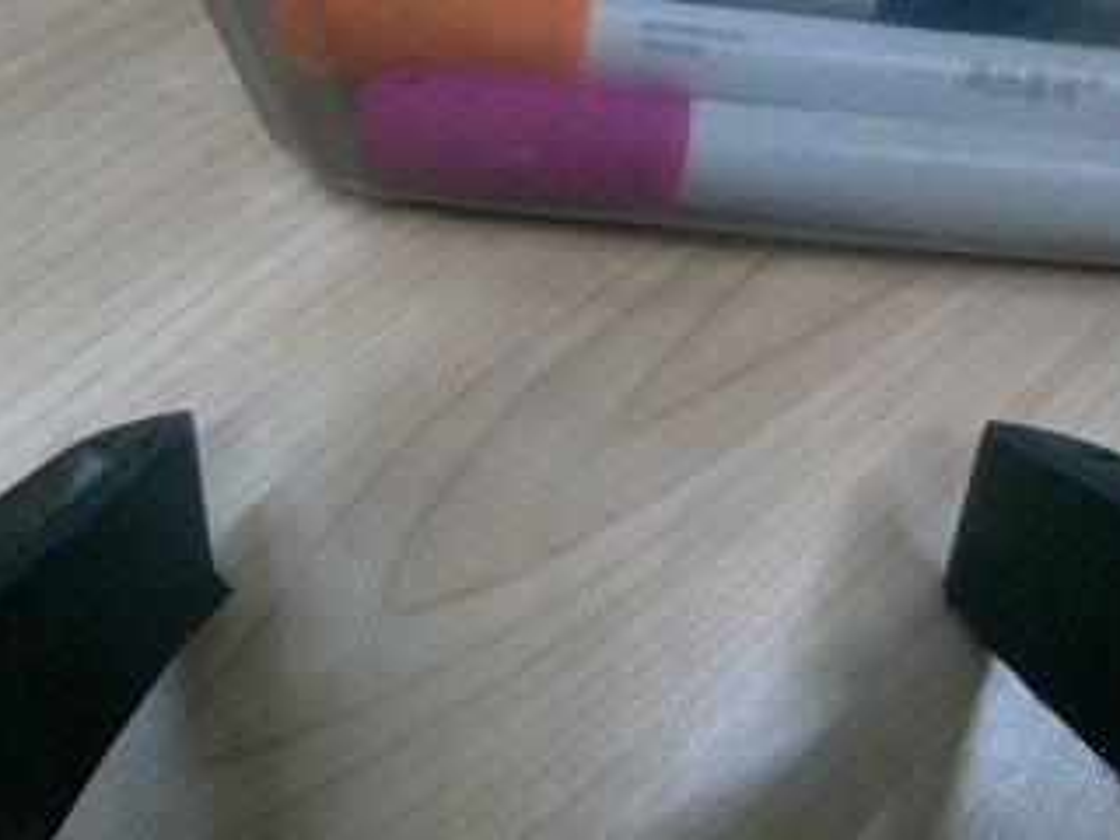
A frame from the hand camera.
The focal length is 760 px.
Any idea how wide the magenta-capped marker is (inches)?
0.6 inches
What's the distance to the magenta-capped marker from the camera position (inches)?
4.1 inches
